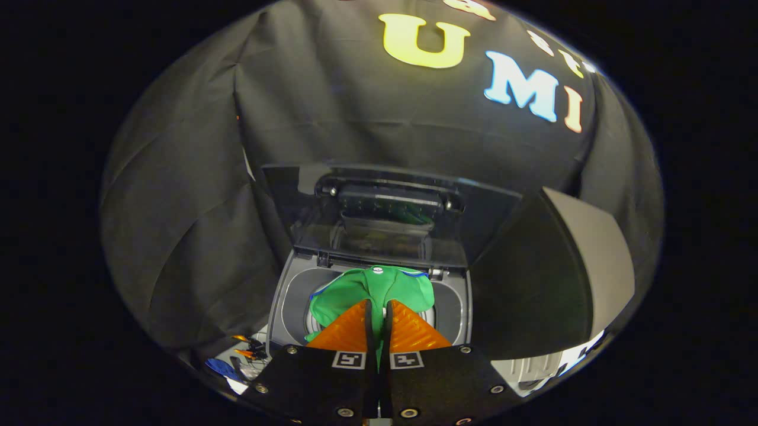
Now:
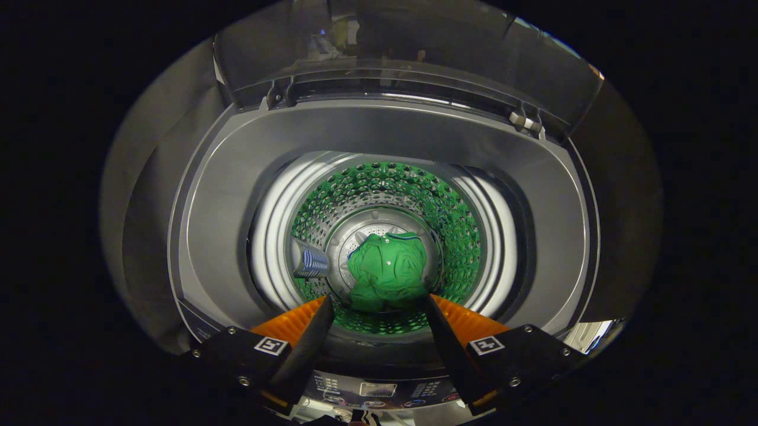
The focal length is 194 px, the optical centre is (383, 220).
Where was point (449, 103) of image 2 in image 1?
[404, 260]
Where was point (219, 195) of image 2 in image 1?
[297, 293]
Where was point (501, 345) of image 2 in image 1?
on the gripper
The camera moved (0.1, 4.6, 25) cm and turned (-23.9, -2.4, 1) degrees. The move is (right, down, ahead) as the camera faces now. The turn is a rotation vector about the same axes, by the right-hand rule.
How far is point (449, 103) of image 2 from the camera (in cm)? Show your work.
Same point in image 1: (404, 260)
Lens distortion: too large to triangulate
Depth by eye ≈ 13.1 cm
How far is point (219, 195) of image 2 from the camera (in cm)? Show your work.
Same point in image 1: (297, 293)
Lens distortion: too large to triangulate
Depth by eye ≈ 13.6 cm
